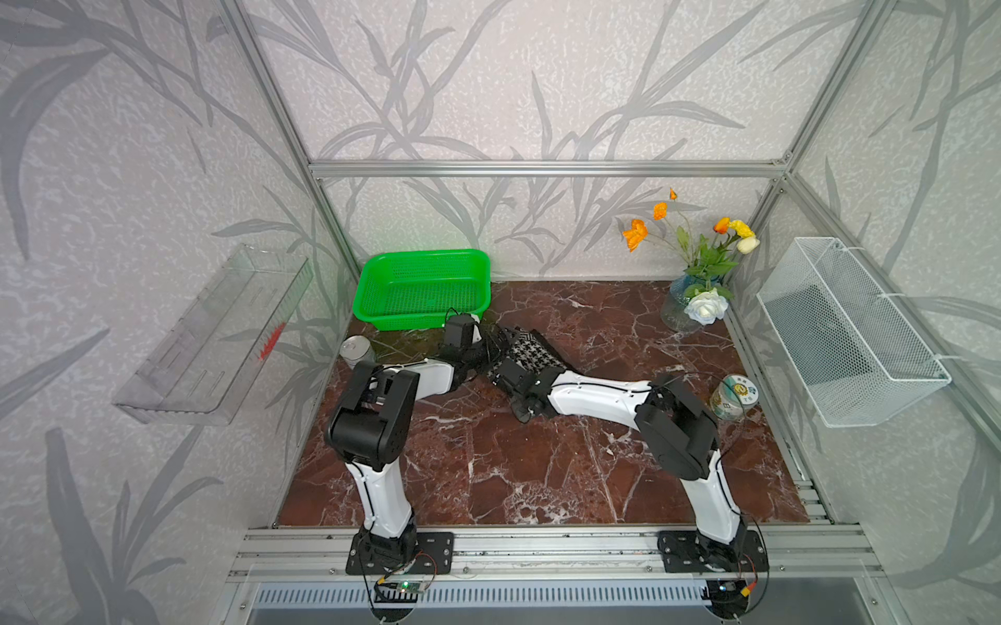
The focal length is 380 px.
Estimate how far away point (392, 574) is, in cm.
70.8
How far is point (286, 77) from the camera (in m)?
0.815
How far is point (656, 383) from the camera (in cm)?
55.1
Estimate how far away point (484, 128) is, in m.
0.908
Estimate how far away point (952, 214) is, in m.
0.617
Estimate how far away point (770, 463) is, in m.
0.870
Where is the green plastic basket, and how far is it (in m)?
(394, 289), 1.207 m
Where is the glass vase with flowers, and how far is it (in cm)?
(698, 297), 83.0 cm
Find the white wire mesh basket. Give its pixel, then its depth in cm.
(841, 354), 87.5 cm
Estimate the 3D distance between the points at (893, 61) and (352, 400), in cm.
110.7
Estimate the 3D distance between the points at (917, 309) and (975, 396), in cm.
17.1
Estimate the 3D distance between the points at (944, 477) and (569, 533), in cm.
64.3
